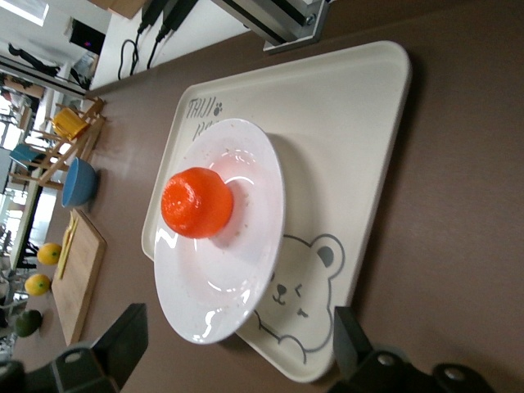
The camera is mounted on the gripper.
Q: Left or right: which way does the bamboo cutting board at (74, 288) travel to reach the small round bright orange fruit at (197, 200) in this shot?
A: right
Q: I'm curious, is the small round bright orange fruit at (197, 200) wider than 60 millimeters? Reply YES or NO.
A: YES
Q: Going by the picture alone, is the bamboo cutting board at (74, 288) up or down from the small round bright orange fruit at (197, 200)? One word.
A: down
